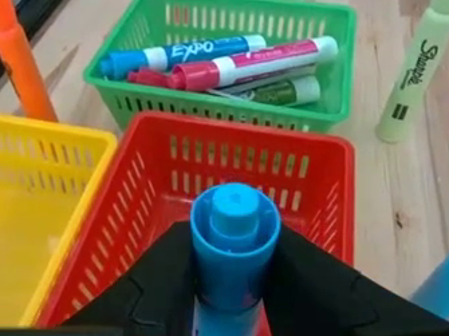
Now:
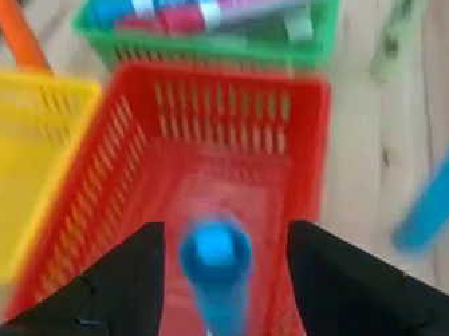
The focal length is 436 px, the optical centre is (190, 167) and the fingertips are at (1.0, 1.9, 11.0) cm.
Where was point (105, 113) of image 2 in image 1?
[120, 162]
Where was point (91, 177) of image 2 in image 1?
[104, 230]
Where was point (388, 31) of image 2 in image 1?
[396, 96]
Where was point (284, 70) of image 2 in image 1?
[300, 128]
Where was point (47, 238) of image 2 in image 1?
[61, 290]
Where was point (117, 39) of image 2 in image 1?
[130, 90]
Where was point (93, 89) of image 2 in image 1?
[107, 137]
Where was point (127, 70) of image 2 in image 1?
[142, 120]
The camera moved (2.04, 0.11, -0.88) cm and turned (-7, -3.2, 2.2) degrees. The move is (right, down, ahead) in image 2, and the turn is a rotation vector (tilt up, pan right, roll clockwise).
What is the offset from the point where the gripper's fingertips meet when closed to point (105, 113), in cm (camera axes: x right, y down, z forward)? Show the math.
Match in image 1: (120, 162)
Lens distortion: small
Without the rotation = (120, 162) rotated by (7, 3.2, -2.2) degrees = (143, 111)
Parallax in x = 143 - 105 = 38 px
Pixels from centre = 143 - 190 = -47 px
Depth = (focal length * move right - pixels from centre * move ahead) / parallax = (436 * 2.04 - (-47) * (-0.88)) / 38 = (889.44 - 41.36) / 38 = 848.08 / 38 = 22.3 cm
Right of the camera = (x - centre x) * depth / focal length = (105 - 190) * 22.3 / 436 = -4.3 cm
Down from the camera = (y - centre y) * depth / focal length = (113 - 167) * 22.3 / 436 = -2.8 cm
Offset = (right, down, depth) - fingertips = (-4.3, -2.8, 22.3) - (1.0, 1.9, 11.0) = (-5.3, -4.7, 11.3) cm
Is that point where the fingertips would close? no
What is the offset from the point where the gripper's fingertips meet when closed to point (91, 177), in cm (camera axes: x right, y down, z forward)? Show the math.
Match in image 1: (104, 230)
Lens distortion: small
Without the rotation = (104, 230) rotated by (7, 3.2, -2.2) degrees = (131, 179)
Parallax in x = 131 - 91 = 40 px
Pixels from centre = 131 - 190 = -59 px
Depth = (focal length * move right - pixels from centre * move ahead) / parallax = (436 * 2.04 - (-59) * (-0.88)) / 40 = (889.44 - 51.92) / 40 = 837.52 / 40 = 20.9 cm
Right of the camera = (x - centre x) * depth / focal length = (91 - 190) * 20.9 / 436 = -4.7 cm
Down from the camera = (y - centre y) * depth / focal length = (177 - 167) * 20.9 / 436 = 0.5 cm
Offset = (right, down, depth) - fingertips = (-4.7, 0.5, 20.9) - (1.0, 1.9, 11.0) = (-5.7, -1.4, 9.9) cm
Is that point where the fingertips would close? no
